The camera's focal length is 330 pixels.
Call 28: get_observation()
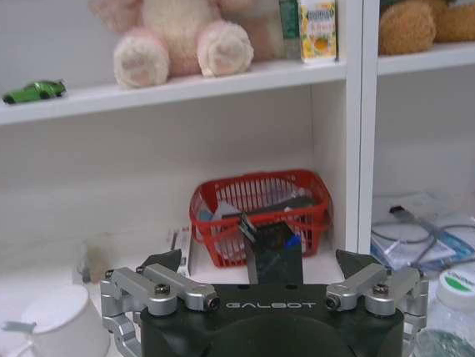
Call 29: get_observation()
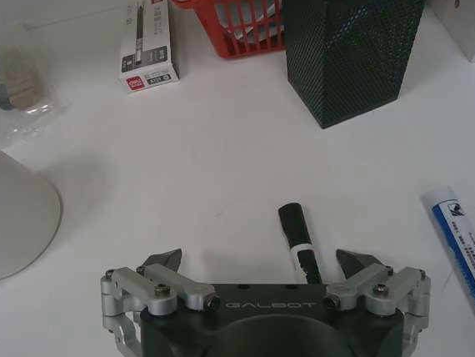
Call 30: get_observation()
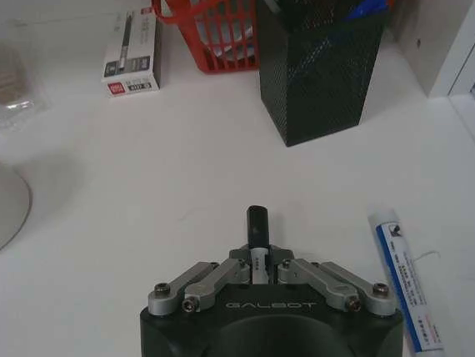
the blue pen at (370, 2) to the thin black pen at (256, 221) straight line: 16.3 cm.
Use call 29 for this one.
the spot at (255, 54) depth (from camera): 33.8 cm.
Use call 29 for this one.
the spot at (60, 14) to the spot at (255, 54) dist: 30.4 cm.
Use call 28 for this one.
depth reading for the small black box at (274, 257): 46.7 cm.
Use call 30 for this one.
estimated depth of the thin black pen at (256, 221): 22.1 cm.
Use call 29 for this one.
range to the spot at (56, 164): 31.5 cm.
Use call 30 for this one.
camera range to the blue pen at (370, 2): 21.1 cm.
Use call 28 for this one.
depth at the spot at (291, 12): 46.7 cm.
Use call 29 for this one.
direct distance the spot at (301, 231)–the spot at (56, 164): 24.3 cm.
